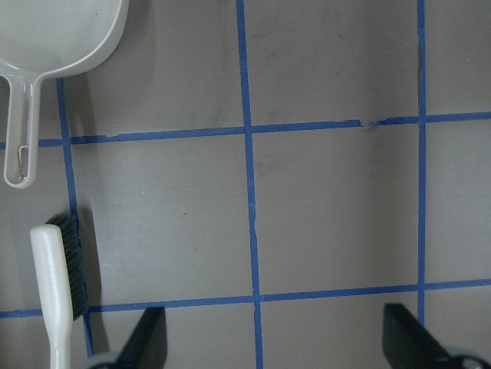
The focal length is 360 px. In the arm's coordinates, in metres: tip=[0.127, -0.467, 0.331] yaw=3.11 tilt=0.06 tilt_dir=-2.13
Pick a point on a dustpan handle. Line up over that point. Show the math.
Dustpan handle: pixel (23, 123)
Going straight down, the gripper lands at: (251, 214)
Error right in the image ~ -0.255 m
Error up in the image ~ 0.120 m
Image right, in the arm's axes = (cos(yaw), sin(yaw)) = (cos(3.11), sin(3.11)) = (-1.000, 0.032)
Image up, in the arm's axes = (-sin(yaw), cos(yaw)) = (-0.032, -1.000)
Move = error right * image right + error up * image up = -0.255 * (-1.000, 0.032) + 0.120 * (-0.032, -1.000) = (0.251, -0.128) m
Target = tip + move = (0.127, -0.467) + (0.251, -0.128) = (0.378, -0.595) m
Length of the move = sqrt(0.251**2 + (-0.128)**2) = 0.282 m
Lined up to begin with (within 0.02 m)? 0.282 >= 0.02, so no
